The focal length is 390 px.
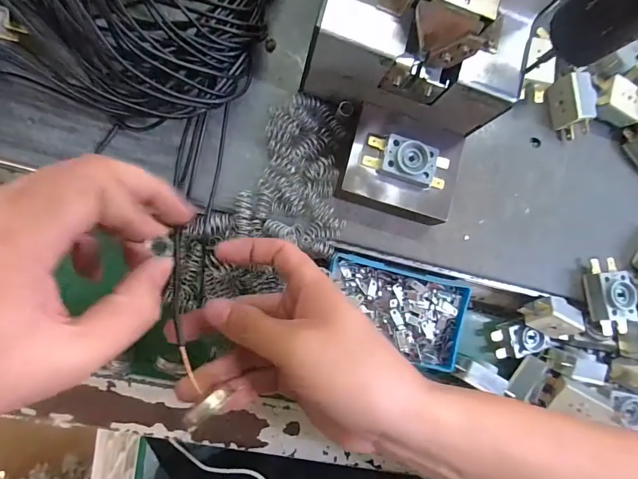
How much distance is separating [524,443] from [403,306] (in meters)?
0.131

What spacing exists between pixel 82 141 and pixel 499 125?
1.014 ft

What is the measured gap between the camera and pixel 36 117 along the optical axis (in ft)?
0.855

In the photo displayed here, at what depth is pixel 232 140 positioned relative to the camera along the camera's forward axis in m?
0.280

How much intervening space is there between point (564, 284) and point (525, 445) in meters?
0.169

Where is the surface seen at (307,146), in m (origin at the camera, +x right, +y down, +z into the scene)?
(-0.008, -0.066, 0.280)

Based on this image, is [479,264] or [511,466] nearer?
[511,466]

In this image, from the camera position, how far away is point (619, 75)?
1.013ft

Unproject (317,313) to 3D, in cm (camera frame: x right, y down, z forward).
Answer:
(-0.1, 3.8, 20.1)

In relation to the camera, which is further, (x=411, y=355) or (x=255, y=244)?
(x=411, y=355)

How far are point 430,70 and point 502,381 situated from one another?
0.243 metres

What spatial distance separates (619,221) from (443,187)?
17.3cm

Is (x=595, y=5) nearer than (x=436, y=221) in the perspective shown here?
Yes

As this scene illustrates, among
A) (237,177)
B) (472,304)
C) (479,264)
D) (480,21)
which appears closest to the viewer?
(480,21)

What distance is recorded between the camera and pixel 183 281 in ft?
0.929

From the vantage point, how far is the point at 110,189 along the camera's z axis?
0.152 metres

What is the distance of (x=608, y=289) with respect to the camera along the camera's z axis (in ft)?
0.979

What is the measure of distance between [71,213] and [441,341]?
0.266m

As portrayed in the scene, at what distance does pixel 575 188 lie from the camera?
12.66 inches

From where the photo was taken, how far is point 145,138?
0.268m

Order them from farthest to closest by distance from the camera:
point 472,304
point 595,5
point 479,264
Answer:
1. point 472,304
2. point 479,264
3. point 595,5

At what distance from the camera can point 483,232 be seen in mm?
308

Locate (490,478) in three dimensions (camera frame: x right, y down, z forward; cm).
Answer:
(8.4, 11.7, 19.0)
